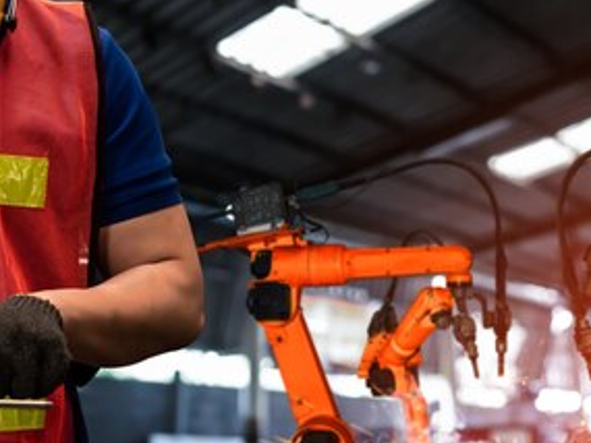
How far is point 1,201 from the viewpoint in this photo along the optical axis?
918mm

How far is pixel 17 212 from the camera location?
931 millimetres

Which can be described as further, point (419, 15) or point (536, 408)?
point (536, 408)

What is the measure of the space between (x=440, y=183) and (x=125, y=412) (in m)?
4.01

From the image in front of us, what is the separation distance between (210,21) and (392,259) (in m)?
2.94

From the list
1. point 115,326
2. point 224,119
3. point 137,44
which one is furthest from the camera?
point 224,119

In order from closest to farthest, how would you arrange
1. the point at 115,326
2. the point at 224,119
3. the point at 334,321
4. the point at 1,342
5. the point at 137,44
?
the point at 1,342 → the point at 115,326 → the point at 137,44 → the point at 224,119 → the point at 334,321

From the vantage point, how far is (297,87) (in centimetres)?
750

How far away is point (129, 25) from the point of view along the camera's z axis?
246 inches

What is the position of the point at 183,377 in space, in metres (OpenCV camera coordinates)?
(-1.25, 1.75, 10.42)

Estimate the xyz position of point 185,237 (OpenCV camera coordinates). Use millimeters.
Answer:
(-122, 17, 1032)

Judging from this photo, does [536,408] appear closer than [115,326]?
No

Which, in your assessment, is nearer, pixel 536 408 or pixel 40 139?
pixel 40 139

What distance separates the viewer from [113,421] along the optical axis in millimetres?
9546

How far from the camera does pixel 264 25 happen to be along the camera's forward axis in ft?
21.6

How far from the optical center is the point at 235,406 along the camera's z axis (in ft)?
35.3

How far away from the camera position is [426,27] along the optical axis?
274 inches

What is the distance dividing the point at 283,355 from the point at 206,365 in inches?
259

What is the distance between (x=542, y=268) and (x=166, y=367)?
13.8ft

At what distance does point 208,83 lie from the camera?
716cm

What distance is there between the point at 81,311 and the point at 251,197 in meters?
3.36

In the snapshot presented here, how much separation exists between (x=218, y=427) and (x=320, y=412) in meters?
7.05

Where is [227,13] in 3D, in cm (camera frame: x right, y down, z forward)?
(-46, -140, 628)
